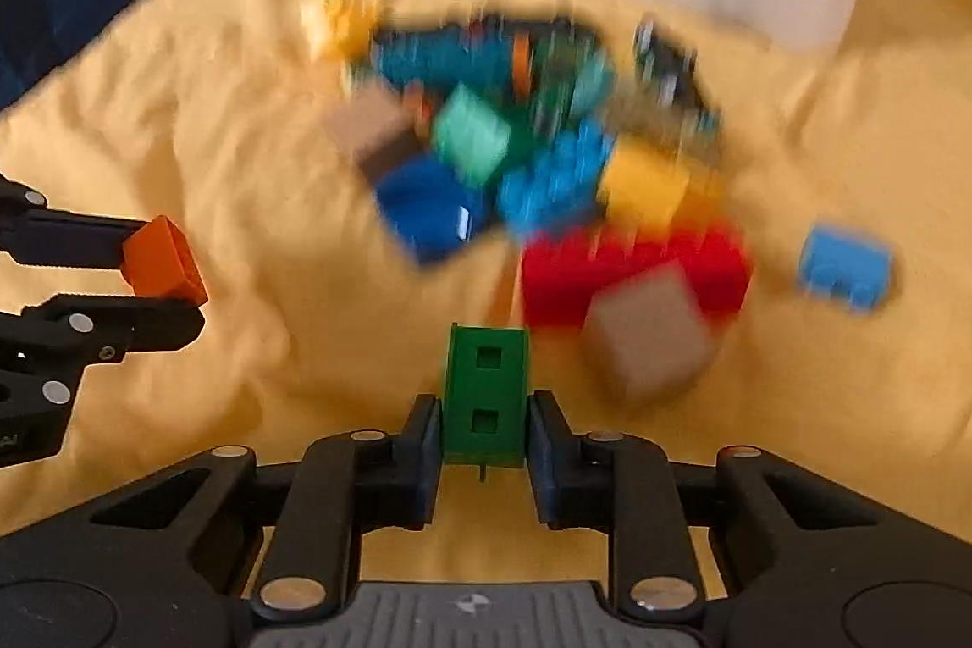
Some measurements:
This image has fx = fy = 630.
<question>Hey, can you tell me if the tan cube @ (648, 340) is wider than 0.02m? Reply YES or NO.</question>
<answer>YES</answer>
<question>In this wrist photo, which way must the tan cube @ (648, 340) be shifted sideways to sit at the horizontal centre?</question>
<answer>left</answer>
